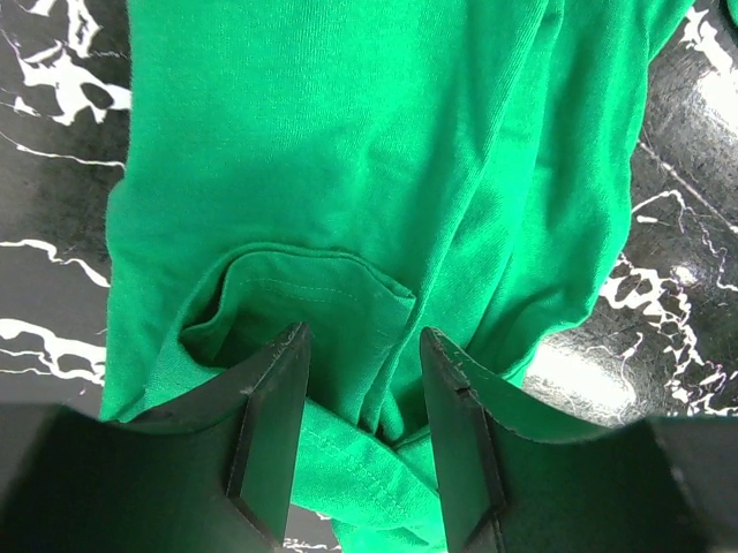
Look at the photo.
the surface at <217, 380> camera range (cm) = 9
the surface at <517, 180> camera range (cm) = 16
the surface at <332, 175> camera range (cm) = 14
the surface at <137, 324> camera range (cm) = 16
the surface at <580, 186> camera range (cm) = 18
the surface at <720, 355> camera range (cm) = 26
